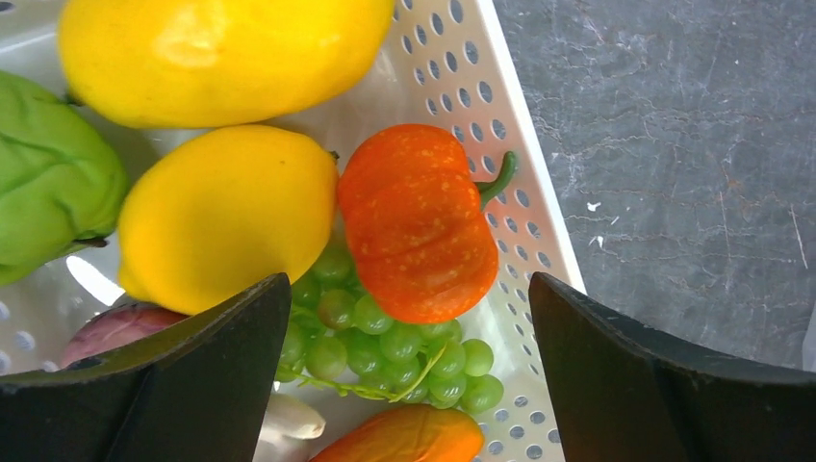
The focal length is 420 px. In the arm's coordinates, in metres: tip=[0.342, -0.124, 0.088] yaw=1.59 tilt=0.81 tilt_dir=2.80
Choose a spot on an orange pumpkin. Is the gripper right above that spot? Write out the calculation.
Orange pumpkin: pixel (412, 201)
Spot straight below the gripper: (409, 284)
Error right in the picture ~ 0.001 m
Error up in the picture ~ 0.029 m
Picture right, in the arm's axes = (cos(yaw), sin(yaw)) = (cos(1.59), sin(1.59)) = (-0.019, 1.000)
Picture up, in the arm's axes = (-sin(yaw), cos(yaw)) = (-1.000, -0.019)
Move = error right * picture right + error up * picture up = 0.001 * (-0.019, 1.000) + 0.029 * (-1.000, -0.019) = (-0.029, 0.000) m
Target = tip + move = (0.342, -0.124) + (-0.029, 0.000) = (0.313, -0.124) m
Length of the move = sqrt((-0.029)**2 + 0.000**2) = 0.029 m
Lined up (within 0.02 m)? 0.029 >= 0.02, so no
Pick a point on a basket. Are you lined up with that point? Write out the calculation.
Basket: pixel (440, 82)
Spot straight below the gripper: (409, 284)
Error right in the picture ~ 0.024 m
Error up in the picture ~ 0.078 m
Picture right, in the arm's axes = (cos(yaw), sin(yaw)) = (cos(1.59), sin(1.59)) = (-0.019, 1.000)
Picture up, in the arm's axes = (-sin(yaw), cos(yaw)) = (-1.000, -0.019)
Move = error right * picture right + error up * picture up = 0.024 * (-0.019, 1.000) + 0.078 * (-1.000, -0.019) = (-0.078, 0.023) m
Target = tip + move = (0.342, -0.124) + (-0.078, 0.023) = (0.264, -0.101) m
Length of the move = sqrt((-0.078)**2 + 0.023**2) = 0.081 m
Lined up (within 0.02 m)? 0.081 >= 0.02, so no
